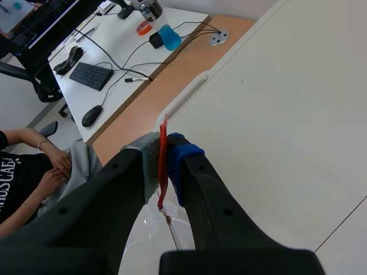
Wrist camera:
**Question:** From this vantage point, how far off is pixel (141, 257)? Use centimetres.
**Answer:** I'd estimate 27.1cm.

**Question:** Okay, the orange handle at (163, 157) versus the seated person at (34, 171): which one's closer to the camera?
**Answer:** That's the orange handle.

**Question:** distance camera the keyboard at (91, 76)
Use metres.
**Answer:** I'd estimate 1.106m.

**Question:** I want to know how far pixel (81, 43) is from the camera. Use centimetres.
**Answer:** 149.2cm, roughly.

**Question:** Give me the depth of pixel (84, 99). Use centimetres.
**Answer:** Close to 104.6cm.

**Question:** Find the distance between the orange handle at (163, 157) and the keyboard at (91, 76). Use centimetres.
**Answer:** roughly 113.1cm

